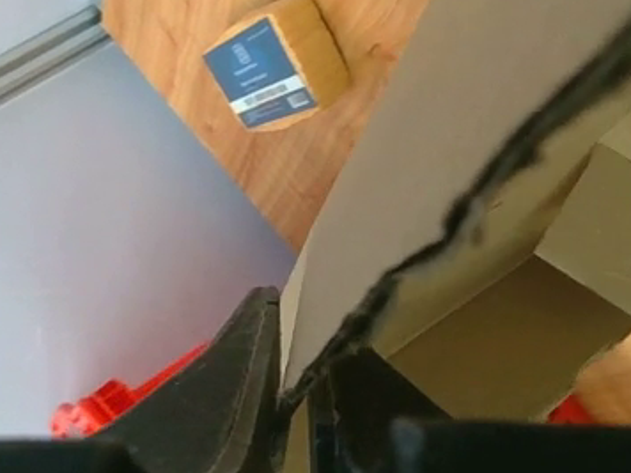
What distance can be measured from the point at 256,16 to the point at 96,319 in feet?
1.170

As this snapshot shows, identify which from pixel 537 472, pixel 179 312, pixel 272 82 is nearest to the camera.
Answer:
pixel 537 472

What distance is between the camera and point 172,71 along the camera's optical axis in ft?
2.152

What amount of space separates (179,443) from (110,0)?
0.651 m

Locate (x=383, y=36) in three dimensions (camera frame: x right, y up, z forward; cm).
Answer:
(3.8, 11.2, 42.6)

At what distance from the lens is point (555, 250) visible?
300 mm

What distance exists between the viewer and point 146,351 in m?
0.698

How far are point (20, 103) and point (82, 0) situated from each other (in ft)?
0.382

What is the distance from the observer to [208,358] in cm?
10.6

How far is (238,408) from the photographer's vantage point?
0.293ft

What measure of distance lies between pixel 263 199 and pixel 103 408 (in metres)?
0.290

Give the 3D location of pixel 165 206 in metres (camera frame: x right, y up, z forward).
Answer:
(-0.147, 0.030, 0.742)

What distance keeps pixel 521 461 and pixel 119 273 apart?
703mm

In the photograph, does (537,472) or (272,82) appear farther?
(272,82)

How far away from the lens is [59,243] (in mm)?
700

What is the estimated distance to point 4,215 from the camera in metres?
0.691

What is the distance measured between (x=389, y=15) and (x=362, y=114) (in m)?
0.087

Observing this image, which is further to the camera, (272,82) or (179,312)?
(179,312)

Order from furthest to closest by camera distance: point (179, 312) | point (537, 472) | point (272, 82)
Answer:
1. point (179, 312)
2. point (272, 82)
3. point (537, 472)

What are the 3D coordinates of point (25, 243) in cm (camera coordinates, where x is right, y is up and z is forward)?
(-26.7, -0.6, 69.1)

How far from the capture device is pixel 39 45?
2.365ft

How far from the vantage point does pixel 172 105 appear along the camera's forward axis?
27.52 inches
